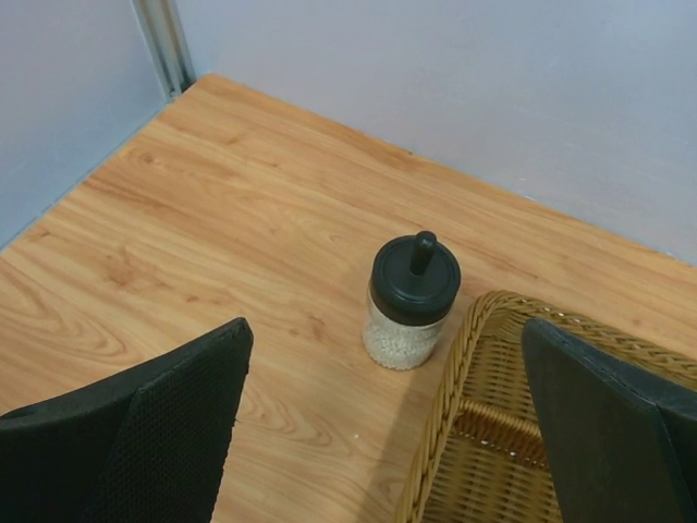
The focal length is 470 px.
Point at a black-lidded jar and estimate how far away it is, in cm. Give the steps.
Pixel: (414, 282)
Edges: (368, 290), (450, 309)
Span in pixels = √((450 - 368)² + (309 - 290)²) = 84 px
Real span ≈ 5.7 cm
Depth = focal length · real span / span in pixels = 470 · 5.7 / 84 = 31.9 cm
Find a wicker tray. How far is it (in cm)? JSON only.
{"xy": [478, 478], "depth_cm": 35.2}
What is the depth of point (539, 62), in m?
0.40
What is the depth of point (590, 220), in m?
0.51
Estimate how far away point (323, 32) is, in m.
0.47
